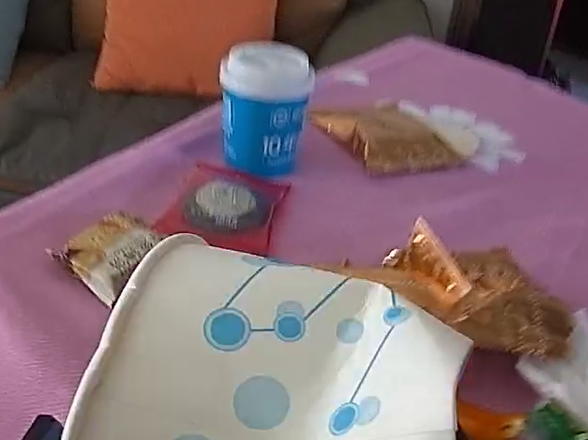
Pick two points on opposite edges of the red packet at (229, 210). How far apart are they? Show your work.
Real span: about 5.6 cm
Edge pixels: (178, 196), (273, 223)
Apparent span = sqrt((273 - 178)^2 + (223 - 196)^2) = 99 px
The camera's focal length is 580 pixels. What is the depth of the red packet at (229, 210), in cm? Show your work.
Distance from the camera = focal length * real span / apparent span = 580 * 5.6 / 99 = 32.8 cm
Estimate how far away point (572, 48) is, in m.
2.955
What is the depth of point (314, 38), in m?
1.323
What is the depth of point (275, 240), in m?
0.307
